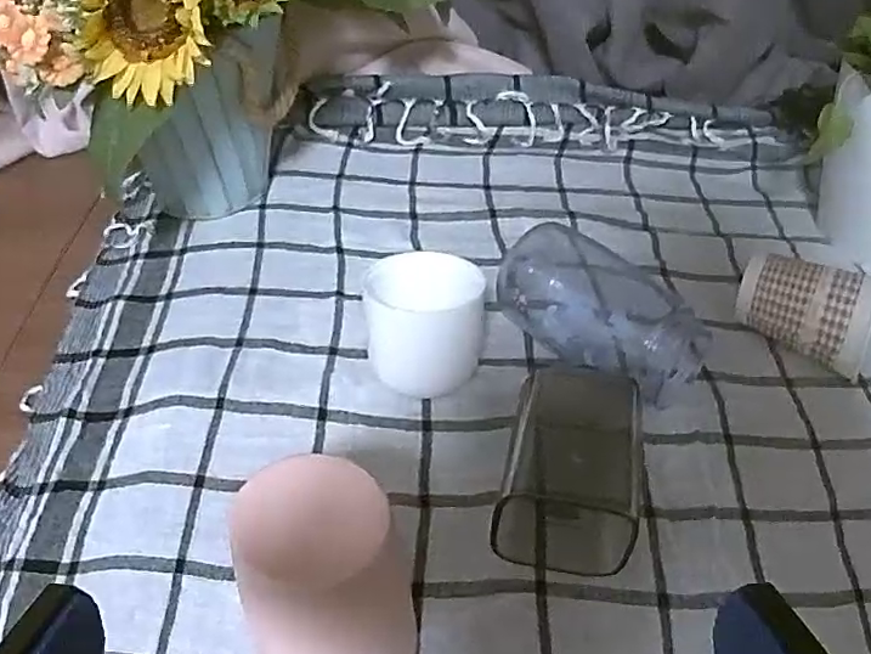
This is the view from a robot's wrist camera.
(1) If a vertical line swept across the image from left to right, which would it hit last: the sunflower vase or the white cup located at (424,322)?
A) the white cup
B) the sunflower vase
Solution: A
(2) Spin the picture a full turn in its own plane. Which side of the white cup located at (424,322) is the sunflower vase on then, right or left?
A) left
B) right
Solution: A
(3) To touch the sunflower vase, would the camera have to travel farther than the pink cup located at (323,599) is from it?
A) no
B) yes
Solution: B
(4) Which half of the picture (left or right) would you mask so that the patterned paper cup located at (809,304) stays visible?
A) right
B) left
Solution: B
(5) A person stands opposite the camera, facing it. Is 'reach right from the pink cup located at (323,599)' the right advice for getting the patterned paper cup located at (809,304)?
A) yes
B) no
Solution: B
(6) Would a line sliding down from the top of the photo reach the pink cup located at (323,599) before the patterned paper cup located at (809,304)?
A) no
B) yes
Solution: A
